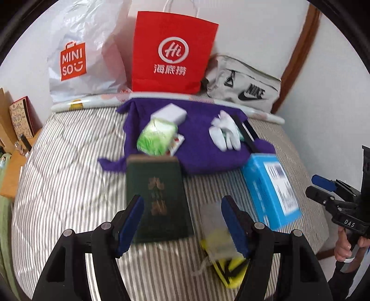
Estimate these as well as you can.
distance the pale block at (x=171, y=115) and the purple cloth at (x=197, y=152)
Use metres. about 0.106 m
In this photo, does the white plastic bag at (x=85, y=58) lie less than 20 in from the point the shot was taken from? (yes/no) yes
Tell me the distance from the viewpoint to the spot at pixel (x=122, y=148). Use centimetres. about 27.6 cm
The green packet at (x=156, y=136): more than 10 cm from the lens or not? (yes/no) yes
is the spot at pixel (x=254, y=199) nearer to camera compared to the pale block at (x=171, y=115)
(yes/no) yes
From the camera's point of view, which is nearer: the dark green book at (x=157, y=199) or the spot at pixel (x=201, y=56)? the dark green book at (x=157, y=199)
